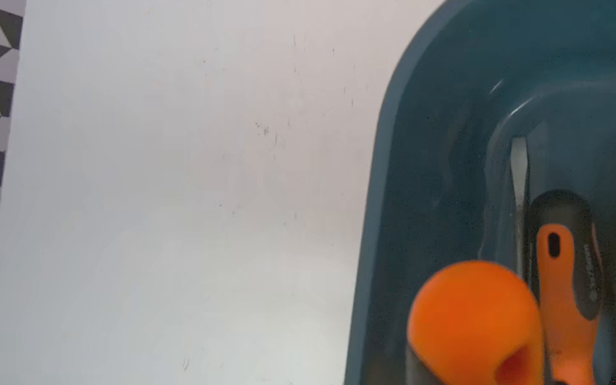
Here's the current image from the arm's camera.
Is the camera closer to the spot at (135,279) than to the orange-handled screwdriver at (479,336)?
no
